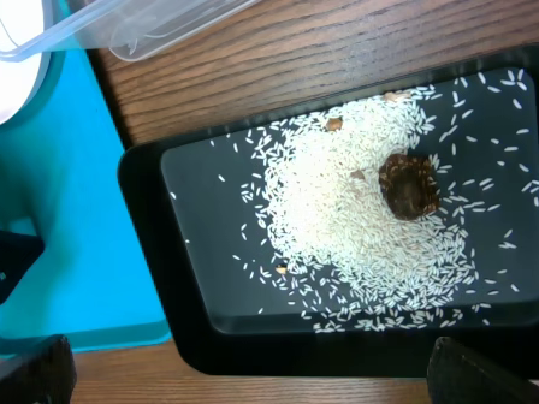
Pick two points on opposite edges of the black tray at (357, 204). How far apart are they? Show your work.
Actual span ~ 19.3 cm
Opposite edges: (355, 90), (361, 375)
Apparent span = sqrt((361 - 355)**2 + (375 - 90)**2) = 285 px
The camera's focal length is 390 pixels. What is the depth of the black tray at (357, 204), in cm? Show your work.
Depth = focal length * actual span / apparent span = 390 * 19.3 / 285 = 26.4 cm
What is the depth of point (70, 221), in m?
0.356
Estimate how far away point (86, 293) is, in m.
0.380
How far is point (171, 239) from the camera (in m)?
0.315
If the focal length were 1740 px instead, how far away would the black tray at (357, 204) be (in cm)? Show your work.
Depth = focal length * actual span / apparent span = 1740 * 19.3 / 285 = 117.8 cm
